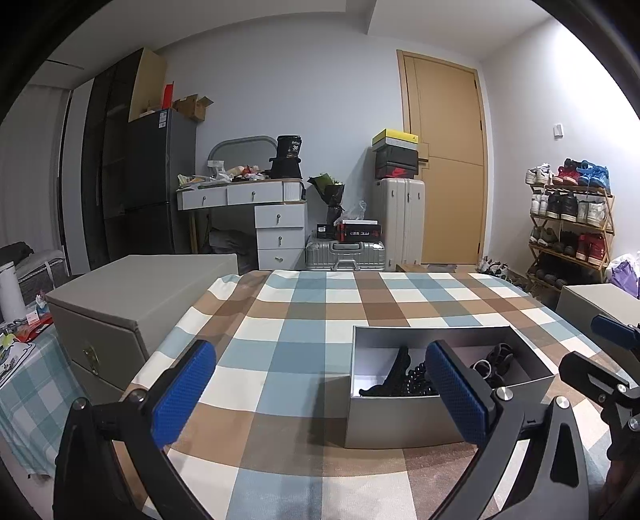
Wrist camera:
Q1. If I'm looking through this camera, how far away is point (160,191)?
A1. 149.5 cm.

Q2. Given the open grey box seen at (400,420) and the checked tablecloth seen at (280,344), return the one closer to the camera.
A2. The open grey box.

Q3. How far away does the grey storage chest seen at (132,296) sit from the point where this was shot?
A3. 32.5 cm.

